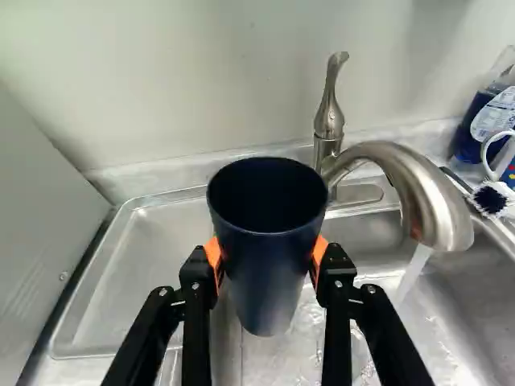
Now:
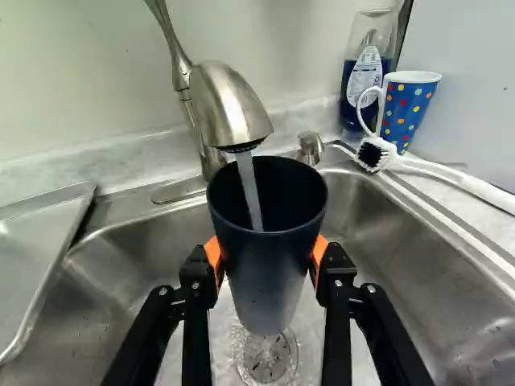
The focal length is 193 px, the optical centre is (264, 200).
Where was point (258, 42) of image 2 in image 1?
[390, 70]
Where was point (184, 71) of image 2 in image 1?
[332, 116]
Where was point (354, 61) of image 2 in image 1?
[491, 96]
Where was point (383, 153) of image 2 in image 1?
[508, 203]
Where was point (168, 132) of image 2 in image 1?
[282, 149]
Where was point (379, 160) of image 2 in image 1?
[501, 209]
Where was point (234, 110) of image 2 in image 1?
[443, 215]
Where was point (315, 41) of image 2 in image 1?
[449, 68]
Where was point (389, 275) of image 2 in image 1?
[477, 316]
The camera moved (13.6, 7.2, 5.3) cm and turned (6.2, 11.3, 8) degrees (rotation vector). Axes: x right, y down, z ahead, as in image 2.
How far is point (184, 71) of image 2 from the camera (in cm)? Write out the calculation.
In image 1: (332, 116)
Lens distortion: small
With the camera's turn undone = (332, 116) rotated by (-6.2, -11.3, -8) degrees = (280, 137)
Parallax in x = 280 - 184 = 96 px
Pixels from centre = 280 - 264 = 16 px
Depth = (focal length · move right - pixels from centre · move ahead) / parallax = (193 · 13.6 - 16 · 5.3) / 96 = (2624.8 - 84.8) / 96 = 2540 / 96 = 26.5 cm
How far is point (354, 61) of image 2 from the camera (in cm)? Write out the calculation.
In image 1: (491, 96)
Lens distortion: too large to triangulate
Depth ≈ 37.3 cm
